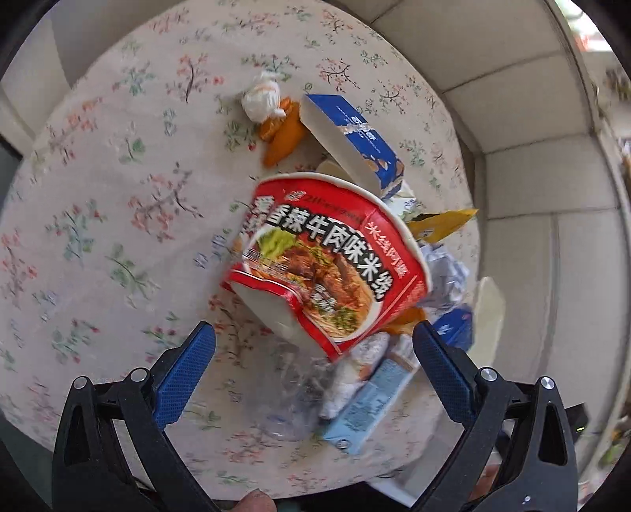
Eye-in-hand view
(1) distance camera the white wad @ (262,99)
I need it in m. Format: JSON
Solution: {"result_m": 0.149}
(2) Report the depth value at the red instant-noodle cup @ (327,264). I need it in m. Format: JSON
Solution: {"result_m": 0.125}
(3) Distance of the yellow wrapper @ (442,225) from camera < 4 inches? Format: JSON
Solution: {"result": false}
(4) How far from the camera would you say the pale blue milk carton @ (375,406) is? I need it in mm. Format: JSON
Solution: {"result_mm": 174}
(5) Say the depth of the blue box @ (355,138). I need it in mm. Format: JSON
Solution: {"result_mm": 164}
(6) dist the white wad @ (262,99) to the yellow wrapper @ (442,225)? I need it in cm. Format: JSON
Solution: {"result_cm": 19.5}
